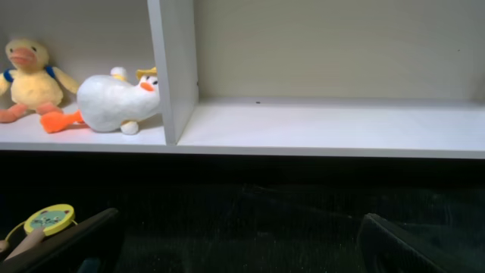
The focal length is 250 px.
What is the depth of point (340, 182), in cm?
39.8
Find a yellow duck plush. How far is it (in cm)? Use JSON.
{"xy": [38, 95], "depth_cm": 37.8}
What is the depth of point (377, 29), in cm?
41.7
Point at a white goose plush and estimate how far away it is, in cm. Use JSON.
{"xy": [117, 103], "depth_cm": 31.8}
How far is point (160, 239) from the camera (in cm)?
29.6
